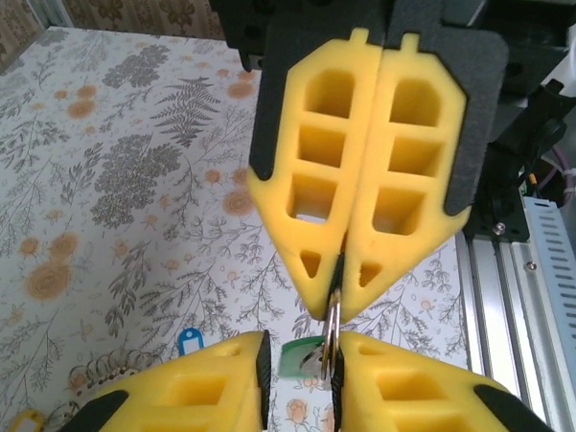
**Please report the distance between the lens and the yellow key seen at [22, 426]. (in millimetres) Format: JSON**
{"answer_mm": 319}

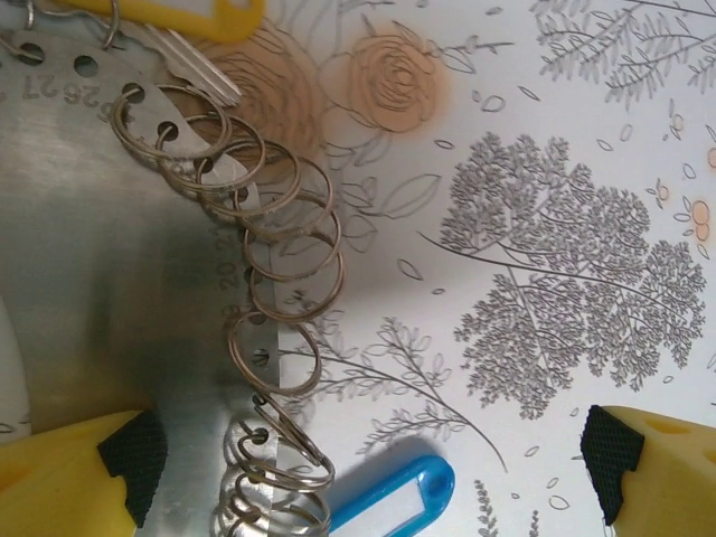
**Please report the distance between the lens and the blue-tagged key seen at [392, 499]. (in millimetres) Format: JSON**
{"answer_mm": 120}

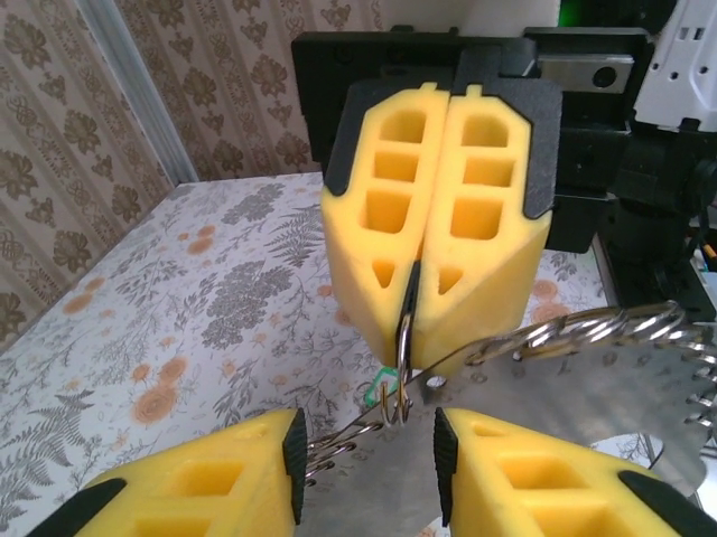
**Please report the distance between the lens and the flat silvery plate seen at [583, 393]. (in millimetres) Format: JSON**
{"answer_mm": 103}

